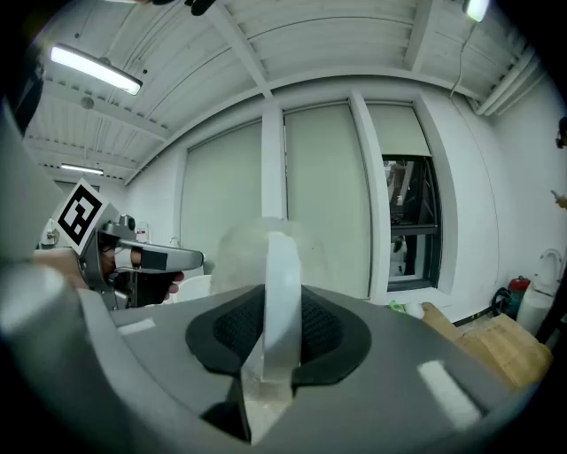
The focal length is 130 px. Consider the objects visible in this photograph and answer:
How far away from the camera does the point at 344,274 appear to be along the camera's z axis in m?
1.183

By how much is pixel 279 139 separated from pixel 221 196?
3.299 feet

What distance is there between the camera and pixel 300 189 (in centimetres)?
133.7

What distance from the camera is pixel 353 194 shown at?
1.177 metres

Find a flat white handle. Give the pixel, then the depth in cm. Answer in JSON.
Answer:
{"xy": [282, 293], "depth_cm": 8.9}

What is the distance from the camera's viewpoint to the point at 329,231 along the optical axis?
1.243 meters

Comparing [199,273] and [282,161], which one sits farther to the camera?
[199,273]

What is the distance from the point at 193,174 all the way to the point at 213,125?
821 mm

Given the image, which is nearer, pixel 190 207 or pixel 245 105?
pixel 245 105

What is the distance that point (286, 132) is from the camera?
4.602 feet

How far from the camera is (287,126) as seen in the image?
1.402 meters

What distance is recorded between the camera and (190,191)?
1.854m

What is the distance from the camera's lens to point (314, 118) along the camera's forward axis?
130.4 centimetres

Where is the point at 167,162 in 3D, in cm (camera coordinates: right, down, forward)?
(-217.1, -112.9, 191.8)

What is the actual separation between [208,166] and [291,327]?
7.251 ft

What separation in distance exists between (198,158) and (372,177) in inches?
95.70

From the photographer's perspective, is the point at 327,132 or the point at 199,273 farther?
the point at 199,273

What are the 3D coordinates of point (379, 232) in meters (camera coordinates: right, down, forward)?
(0.780, 0.081, 0.947)
